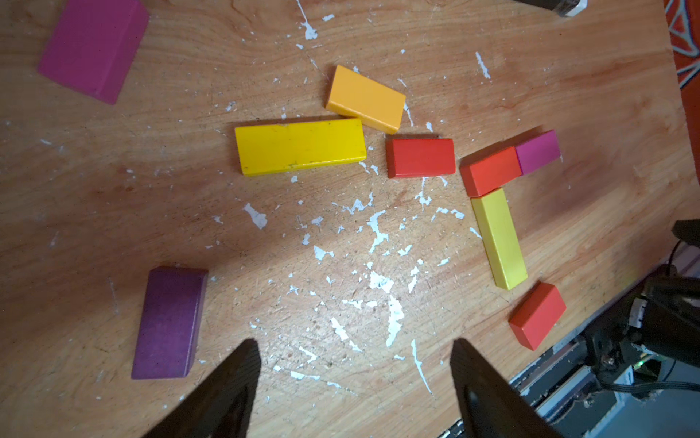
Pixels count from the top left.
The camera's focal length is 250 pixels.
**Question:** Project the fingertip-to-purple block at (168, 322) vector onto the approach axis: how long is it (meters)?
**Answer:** About 0.041 m.

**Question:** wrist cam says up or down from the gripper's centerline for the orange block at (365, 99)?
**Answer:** Up.

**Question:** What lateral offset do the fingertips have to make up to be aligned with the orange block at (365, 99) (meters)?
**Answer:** Right: 0.009 m.

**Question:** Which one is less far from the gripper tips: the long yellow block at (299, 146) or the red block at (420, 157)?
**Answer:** The long yellow block.

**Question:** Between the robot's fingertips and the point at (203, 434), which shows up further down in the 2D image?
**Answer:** The point at (203, 434).

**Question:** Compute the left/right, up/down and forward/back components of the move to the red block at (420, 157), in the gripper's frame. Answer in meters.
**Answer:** Right: 0.055 m, up: 0.034 m and forward: 0.139 m.

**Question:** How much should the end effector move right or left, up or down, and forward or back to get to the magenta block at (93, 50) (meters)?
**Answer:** Left: 0.146 m, up: 0.102 m and forward: 0.099 m.

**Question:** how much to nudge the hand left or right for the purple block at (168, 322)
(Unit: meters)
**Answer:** Left: 0.111 m.

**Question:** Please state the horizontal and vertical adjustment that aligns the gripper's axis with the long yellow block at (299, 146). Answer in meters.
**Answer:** Left: 0.038 m and up: 0.048 m.

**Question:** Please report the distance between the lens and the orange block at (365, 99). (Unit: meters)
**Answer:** About 0.189 m.

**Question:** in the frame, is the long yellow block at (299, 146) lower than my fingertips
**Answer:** No.

